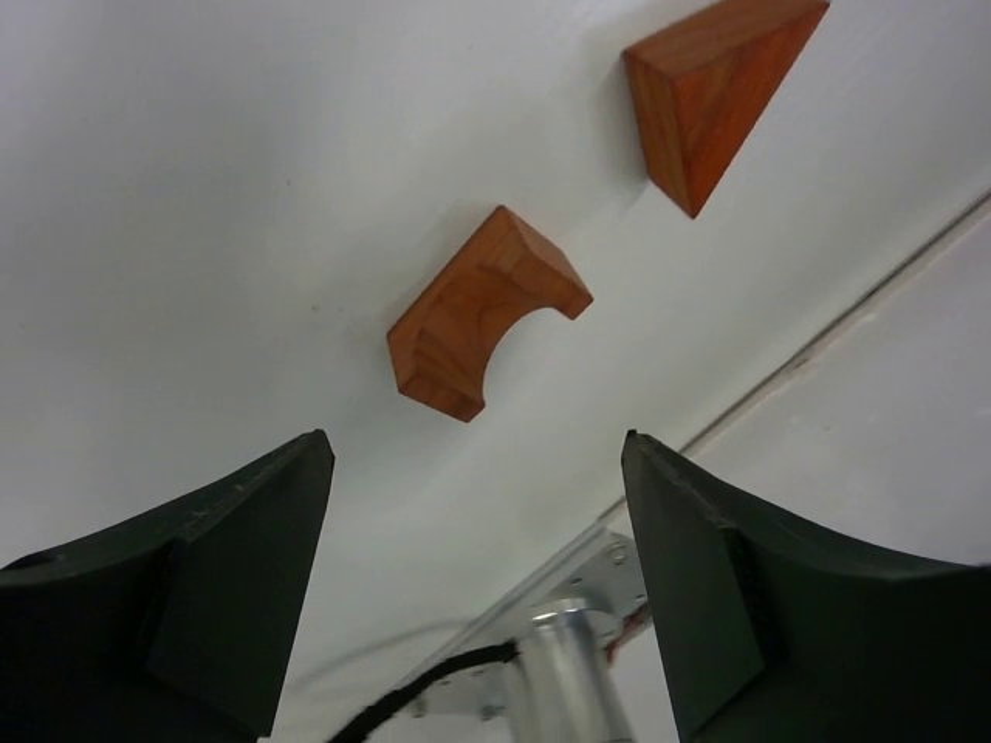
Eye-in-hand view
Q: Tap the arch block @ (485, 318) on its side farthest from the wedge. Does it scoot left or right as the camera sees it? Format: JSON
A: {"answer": "right"}
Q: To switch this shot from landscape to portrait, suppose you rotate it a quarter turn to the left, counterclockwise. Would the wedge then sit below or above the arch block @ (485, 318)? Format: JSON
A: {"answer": "above"}
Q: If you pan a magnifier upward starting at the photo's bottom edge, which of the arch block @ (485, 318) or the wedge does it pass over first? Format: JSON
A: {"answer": "the arch block"}
